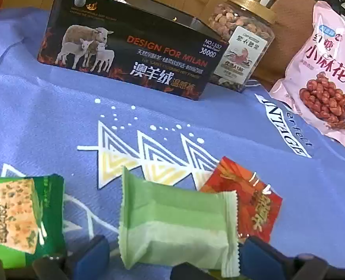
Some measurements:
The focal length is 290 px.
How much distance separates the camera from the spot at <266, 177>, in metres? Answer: 0.298
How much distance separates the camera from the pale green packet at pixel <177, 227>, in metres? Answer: 0.163
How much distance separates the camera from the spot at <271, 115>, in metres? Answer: 0.469
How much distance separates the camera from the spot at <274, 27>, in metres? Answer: 0.529
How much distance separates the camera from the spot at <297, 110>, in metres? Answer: 0.571
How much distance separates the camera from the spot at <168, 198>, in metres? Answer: 0.177
